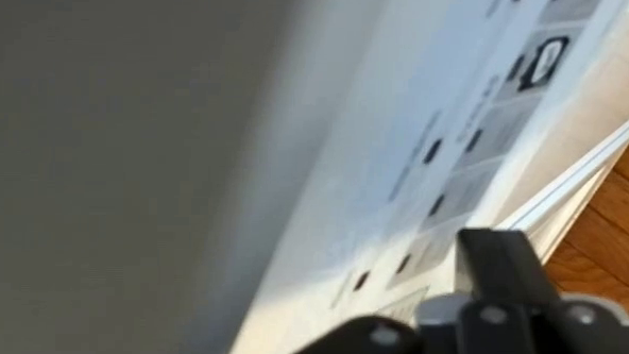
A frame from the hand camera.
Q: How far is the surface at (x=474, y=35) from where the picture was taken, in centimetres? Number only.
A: 14
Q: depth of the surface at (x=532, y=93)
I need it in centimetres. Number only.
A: 17
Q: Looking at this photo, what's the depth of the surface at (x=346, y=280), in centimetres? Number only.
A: 16
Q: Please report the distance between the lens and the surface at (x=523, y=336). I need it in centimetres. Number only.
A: 11
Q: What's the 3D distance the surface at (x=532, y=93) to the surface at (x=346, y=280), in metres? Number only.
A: 0.06
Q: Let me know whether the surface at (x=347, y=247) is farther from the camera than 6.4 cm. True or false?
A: True
